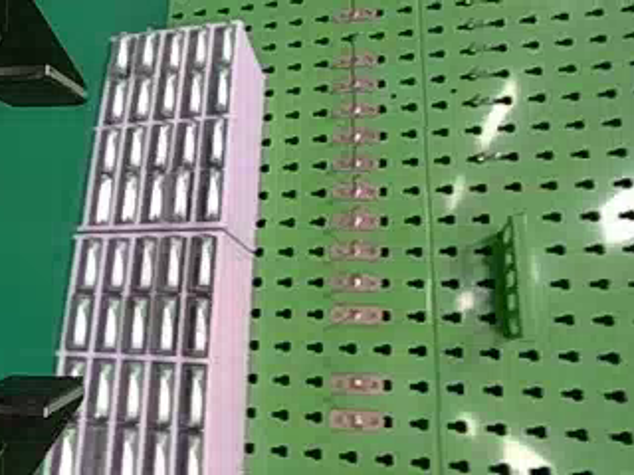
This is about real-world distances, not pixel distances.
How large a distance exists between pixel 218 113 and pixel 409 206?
325 mm

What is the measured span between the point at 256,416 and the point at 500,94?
2.113 feet

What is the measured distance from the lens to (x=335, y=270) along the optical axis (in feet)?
2.236

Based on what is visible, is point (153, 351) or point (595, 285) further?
point (595, 285)

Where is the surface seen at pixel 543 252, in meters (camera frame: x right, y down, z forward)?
(0.329, 0.022, 0.648)

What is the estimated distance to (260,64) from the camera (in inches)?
31.63

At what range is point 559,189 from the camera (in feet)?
2.195

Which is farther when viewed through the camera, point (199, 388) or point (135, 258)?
point (135, 258)

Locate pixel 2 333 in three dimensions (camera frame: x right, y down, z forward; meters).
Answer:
(-0.361, 0.110, 0.459)

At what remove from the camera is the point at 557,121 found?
2.288ft

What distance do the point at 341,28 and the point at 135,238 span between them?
21.16 inches

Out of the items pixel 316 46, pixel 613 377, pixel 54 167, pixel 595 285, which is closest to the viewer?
pixel 54 167

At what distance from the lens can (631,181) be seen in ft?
2.168

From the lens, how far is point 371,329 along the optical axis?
0.651 meters

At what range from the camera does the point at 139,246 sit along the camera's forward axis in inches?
22.10

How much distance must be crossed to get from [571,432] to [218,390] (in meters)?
0.482

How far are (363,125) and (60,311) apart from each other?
1.805 feet

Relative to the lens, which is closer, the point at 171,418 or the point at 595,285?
the point at 171,418

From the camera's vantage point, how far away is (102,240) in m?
0.573

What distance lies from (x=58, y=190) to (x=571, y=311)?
2.390 ft

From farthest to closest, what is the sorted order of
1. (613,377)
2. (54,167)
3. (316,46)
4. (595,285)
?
(316,46)
(595,285)
(613,377)
(54,167)

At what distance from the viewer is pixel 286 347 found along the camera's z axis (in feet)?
2.228

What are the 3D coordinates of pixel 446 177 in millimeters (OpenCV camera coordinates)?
(204, -96, 698)
